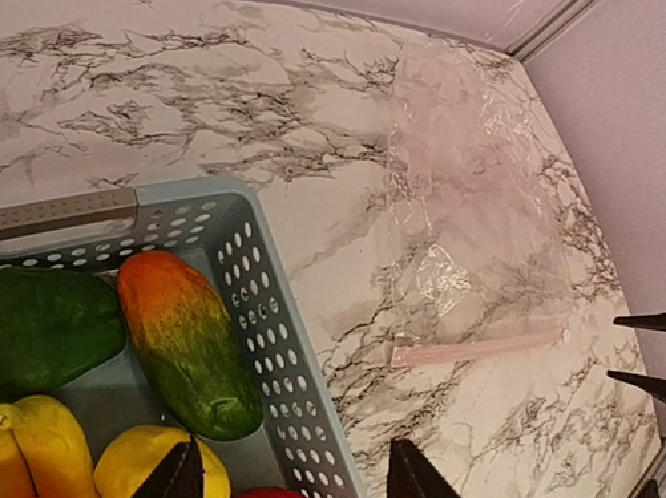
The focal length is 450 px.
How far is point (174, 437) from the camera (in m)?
0.212
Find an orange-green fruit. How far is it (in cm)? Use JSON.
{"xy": [185, 341], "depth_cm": 22.5}
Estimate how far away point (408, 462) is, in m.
0.079
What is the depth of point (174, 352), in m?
0.221
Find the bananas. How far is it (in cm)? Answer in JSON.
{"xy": [23, 446], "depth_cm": 17.5}
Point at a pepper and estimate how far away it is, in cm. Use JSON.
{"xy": [40, 327], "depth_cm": 19.3}
